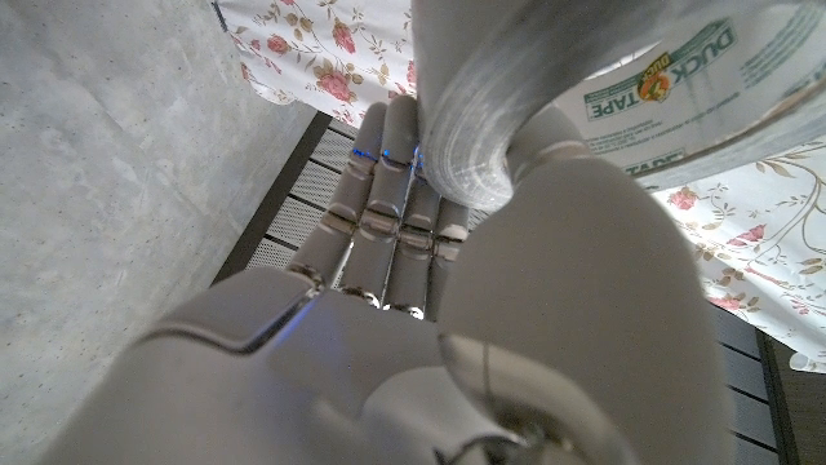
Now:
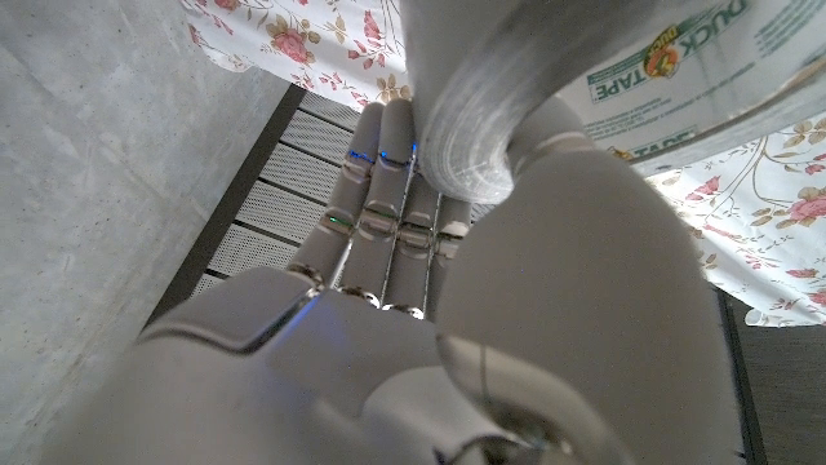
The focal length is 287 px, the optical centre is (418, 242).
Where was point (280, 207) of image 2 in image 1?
[307, 221]
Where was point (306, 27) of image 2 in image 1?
[350, 70]
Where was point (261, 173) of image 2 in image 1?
[291, 190]
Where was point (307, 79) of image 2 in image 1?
[347, 114]
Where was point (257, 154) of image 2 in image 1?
[288, 171]
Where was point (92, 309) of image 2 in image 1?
[137, 319]
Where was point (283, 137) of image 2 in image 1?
[313, 155]
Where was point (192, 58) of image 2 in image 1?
[238, 87]
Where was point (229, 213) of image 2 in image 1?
[260, 228]
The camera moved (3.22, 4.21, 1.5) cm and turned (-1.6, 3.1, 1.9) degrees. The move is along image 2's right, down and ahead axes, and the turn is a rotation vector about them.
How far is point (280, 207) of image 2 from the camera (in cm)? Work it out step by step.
Match in image 1: (307, 221)
Lens distortion: small
Without the rotation = (307, 221) rotated by (1.6, -3.1, -1.9) degrees = (288, 216)
Parallax in y = 216 - 207 = 9 px, too small to triangulate
Estimated depth: about 120.6 cm
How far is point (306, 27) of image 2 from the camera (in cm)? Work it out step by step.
Match in image 1: (350, 70)
Lens distortion: small, but non-square pixels can throw off triangulation
Estimated depth: about 48.8 cm
